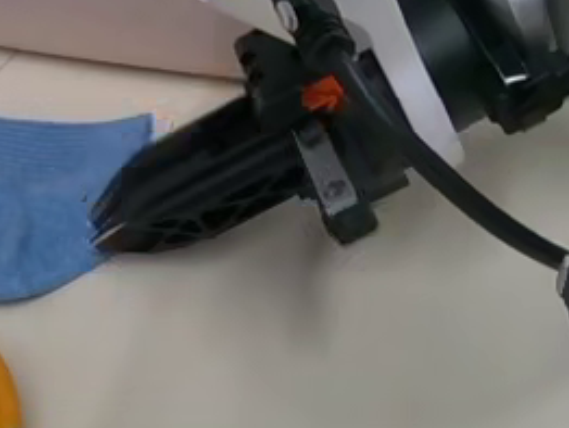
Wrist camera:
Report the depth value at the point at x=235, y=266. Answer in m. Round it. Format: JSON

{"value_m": 0.28}

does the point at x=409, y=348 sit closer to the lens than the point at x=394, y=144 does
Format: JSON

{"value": false}

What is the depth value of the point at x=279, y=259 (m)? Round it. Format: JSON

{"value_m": 0.28}

